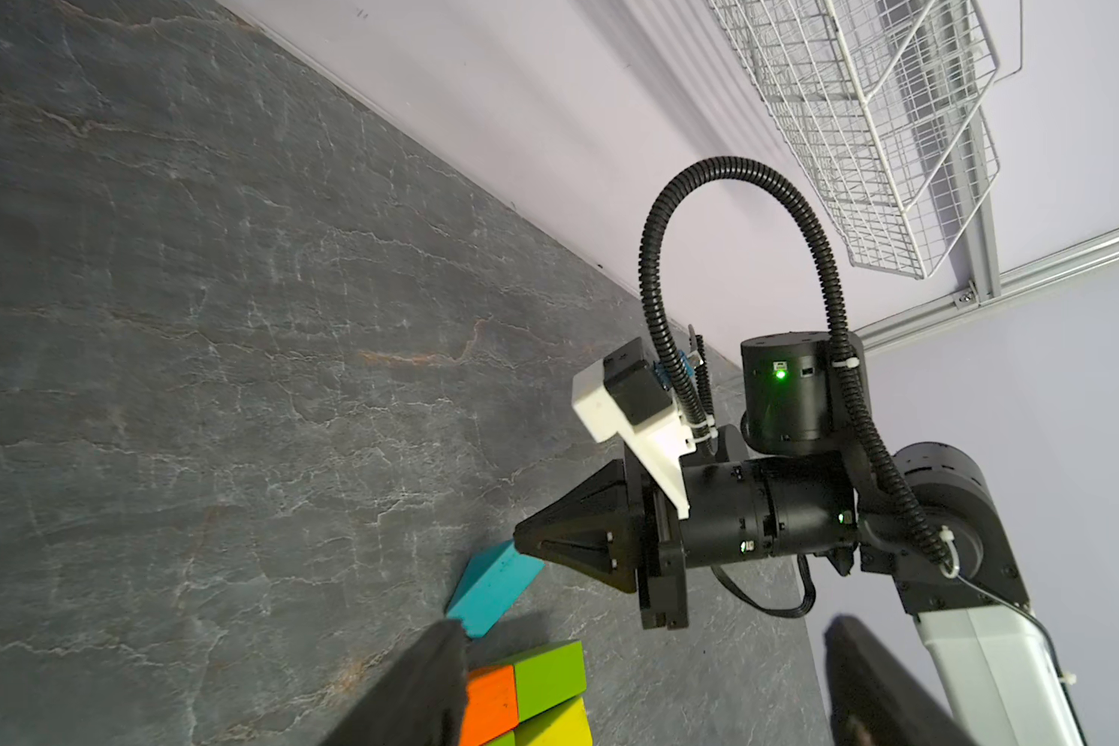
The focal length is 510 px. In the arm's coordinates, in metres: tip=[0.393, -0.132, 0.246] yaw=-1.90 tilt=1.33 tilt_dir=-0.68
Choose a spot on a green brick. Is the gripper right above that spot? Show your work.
Green brick: pixel (550, 677)
Going straight down, the gripper lands at: (171, 728)
Gap right in the picture ≈ 0.176 m
Gap up in the picture ≈ 0.034 m
Picture right, in the arm's axes = (cos(yaw), sin(yaw)) = (cos(-1.90), sin(-1.90)) = (-0.323, -0.946)
Picture up, in the arm's axes = (-sin(yaw), cos(yaw)) = (0.946, -0.323)
Move = gap right · picture right + gap up · picture up = 0.176 · (-0.323, -0.946) + 0.034 · (0.946, -0.323) = (-0.025, -0.177) m
Target = tip + move = (0.393, -0.132) + (-0.025, -0.177) = (0.368, -0.309) m
Length of the move = √((-0.025)² + (-0.177)²) = 0.179 m
Lined up (within 0.02 m)? 0.179 ≥ 0.02, so no
